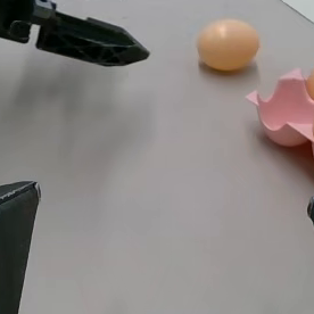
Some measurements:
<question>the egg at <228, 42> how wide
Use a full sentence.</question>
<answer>A grasp on the egg at <228, 42> requires a jaw opening of about 1.9 inches.</answer>
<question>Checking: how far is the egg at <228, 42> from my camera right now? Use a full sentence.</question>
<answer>From the viewpoint of this photo, the egg at <228, 42> is 13.2 inches away.</answer>
